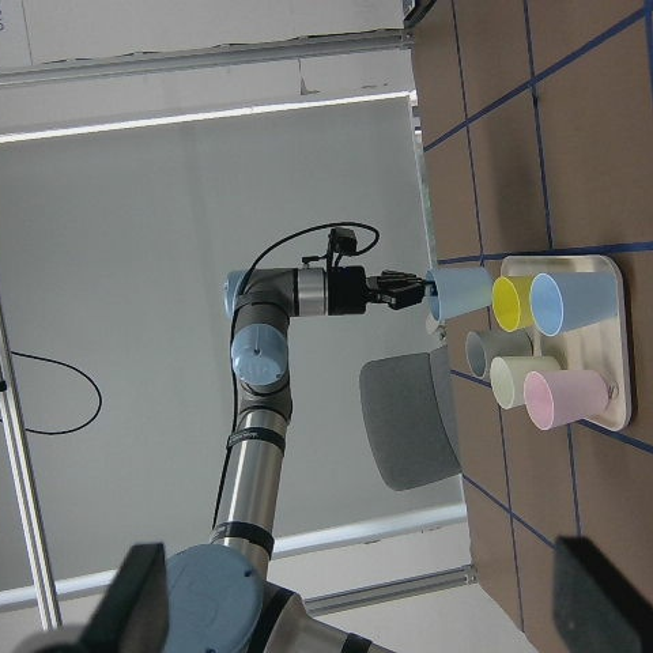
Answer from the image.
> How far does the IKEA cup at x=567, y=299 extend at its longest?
Best guess, 9.7 cm.
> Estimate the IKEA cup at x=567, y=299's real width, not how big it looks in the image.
6.6 cm wide.
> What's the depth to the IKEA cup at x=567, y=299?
Close to 72.8 cm.
